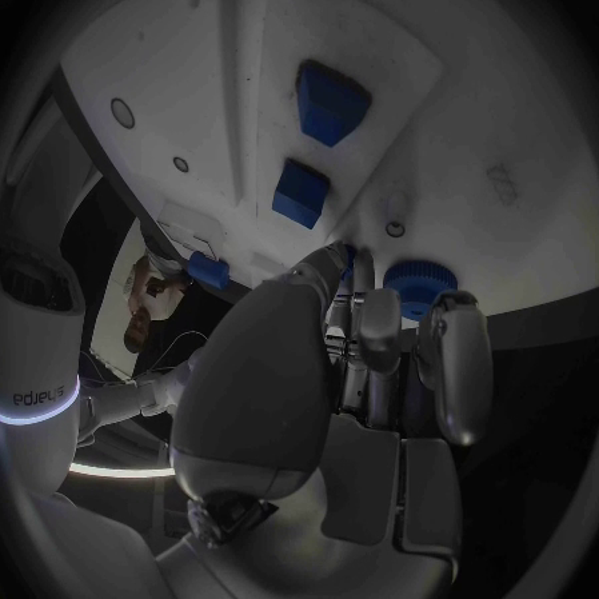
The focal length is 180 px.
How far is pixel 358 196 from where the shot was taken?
8.8cm

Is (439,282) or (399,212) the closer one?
(399,212)

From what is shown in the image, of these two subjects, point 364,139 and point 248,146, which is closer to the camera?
point 364,139

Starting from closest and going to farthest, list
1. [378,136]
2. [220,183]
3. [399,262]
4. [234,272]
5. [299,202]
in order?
1. [378,136]
2. [299,202]
3. [220,183]
4. [399,262]
5. [234,272]

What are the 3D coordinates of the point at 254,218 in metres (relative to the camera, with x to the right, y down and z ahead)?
(-0.036, -0.052, 0.138)

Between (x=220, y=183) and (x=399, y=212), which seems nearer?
(x=399, y=212)

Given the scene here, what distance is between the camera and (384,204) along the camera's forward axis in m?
0.085

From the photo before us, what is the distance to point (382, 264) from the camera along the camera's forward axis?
0.432ft

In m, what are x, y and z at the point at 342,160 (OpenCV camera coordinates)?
(0.017, -0.046, 0.066)

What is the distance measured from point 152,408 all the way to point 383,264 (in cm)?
61.3

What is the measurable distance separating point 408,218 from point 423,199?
0.014 m

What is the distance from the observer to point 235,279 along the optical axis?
31.7 cm

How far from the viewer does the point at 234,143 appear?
7.7cm

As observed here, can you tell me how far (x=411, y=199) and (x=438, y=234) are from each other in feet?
0.086

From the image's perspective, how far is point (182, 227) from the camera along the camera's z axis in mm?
152

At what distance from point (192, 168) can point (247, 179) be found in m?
0.037

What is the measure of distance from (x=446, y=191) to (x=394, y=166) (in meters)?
0.027

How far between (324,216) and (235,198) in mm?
60

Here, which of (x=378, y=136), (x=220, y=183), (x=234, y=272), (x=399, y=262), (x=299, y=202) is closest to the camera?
(x=378, y=136)

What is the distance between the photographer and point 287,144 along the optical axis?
0.067m

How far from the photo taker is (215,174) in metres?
0.093

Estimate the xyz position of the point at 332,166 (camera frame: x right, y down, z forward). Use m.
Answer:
(0.014, -0.046, 0.069)

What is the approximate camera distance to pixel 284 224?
0.118 metres
